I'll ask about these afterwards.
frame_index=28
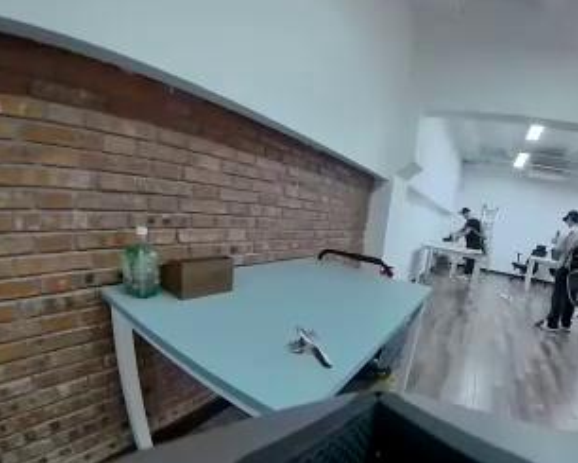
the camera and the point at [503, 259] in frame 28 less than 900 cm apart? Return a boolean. true
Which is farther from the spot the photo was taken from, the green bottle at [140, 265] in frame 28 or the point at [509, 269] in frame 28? the point at [509, 269] in frame 28
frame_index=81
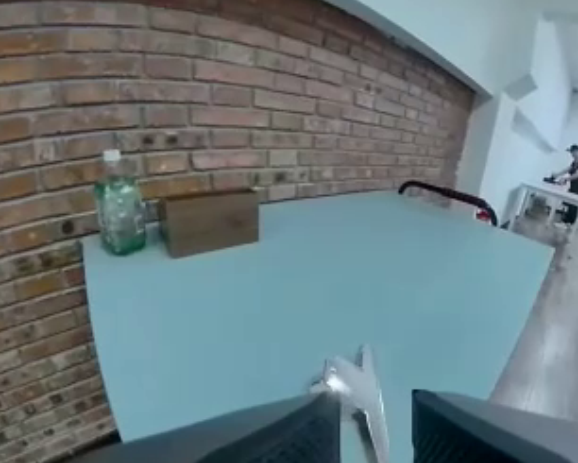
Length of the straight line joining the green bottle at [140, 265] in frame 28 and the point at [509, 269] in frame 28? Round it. 619 cm
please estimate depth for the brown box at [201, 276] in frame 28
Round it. 89 cm
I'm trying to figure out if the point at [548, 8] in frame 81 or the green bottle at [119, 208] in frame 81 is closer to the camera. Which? the green bottle at [119, 208] in frame 81
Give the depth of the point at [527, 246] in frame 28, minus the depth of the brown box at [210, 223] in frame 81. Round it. 384 cm
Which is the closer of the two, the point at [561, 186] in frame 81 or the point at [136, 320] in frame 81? the point at [136, 320] in frame 81
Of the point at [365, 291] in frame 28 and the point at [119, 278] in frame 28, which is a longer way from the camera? the point at [365, 291] in frame 28
